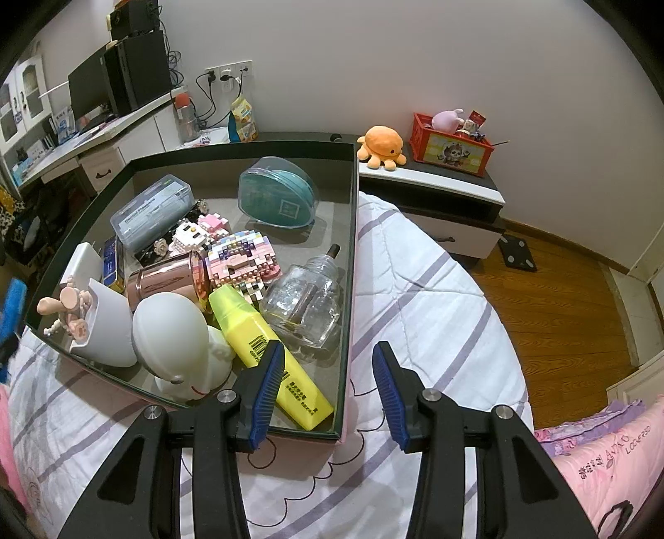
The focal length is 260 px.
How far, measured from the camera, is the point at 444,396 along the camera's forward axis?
0.072m

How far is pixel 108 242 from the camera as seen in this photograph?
0.197 m

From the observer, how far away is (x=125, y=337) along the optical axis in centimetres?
13.0

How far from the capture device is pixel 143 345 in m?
0.093

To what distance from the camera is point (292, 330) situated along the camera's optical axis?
6.06 inches

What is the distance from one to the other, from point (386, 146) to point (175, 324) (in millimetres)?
918

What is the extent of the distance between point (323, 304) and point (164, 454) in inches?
5.01

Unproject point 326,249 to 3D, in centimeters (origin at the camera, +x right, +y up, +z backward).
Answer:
(0.0, 2.9, -20.9)

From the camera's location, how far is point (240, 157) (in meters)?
0.229

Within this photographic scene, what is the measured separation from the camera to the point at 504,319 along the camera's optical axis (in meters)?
0.947

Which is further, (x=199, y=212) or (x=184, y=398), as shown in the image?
(x=199, y=212)

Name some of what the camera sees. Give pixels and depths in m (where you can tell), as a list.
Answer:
- pink box [350, 232]
- pink pillow [614, 460]
- bed [423, 298]: 0.182 m

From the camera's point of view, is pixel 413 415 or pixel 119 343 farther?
pixel 119 343

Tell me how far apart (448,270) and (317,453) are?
0.563 ft

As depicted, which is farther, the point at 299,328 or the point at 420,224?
the point at 420,224

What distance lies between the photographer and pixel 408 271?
7.73 inches

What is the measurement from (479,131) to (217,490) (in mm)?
1369

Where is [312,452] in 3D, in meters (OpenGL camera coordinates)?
(-0.008, -0.097, -0.125)
